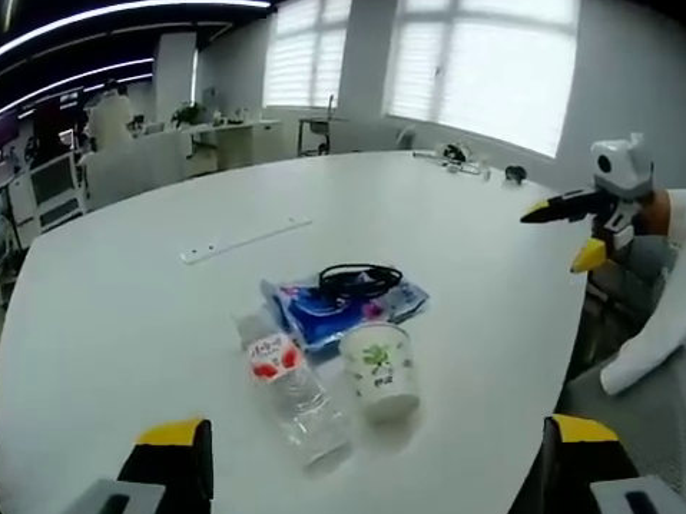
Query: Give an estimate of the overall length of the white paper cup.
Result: Best guess, 9.7 centimeters.
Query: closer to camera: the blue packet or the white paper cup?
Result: I'd say the white paper cup.
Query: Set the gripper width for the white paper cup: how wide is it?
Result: I'd estimate 6.2 centimeters.
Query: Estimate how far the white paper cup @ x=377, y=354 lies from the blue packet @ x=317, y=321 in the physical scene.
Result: Just about 10.5 centimeters.
